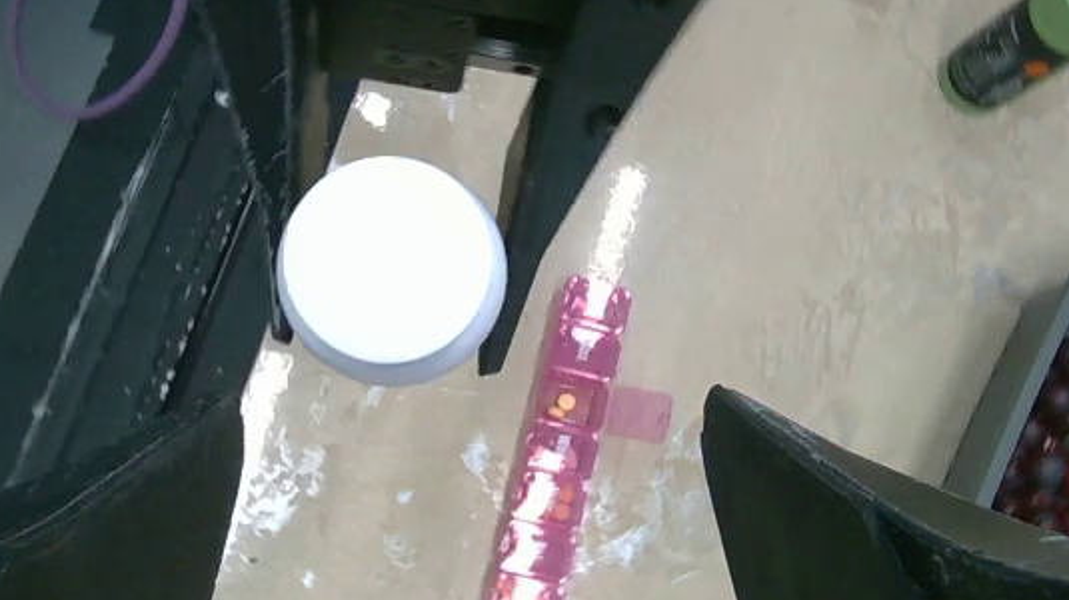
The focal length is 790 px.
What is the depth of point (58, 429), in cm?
44.5
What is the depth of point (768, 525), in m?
0.114
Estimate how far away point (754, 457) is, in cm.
12.0
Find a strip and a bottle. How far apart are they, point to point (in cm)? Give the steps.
Strip: pixel (556, 471), depth ≈ 44.3 cm
Bottle: pixel (392, 269), depth ≈ 14.7 cm
Gap in the image plane ≈ 11.4 cm
Depth gap = 44.3 - 14.7 = 29.6 cm
Distance = sqrt(gap in the image plane^2 + depth gap^2) = sqrt(11.4^2 + 29.6^2) = 31.7 cm
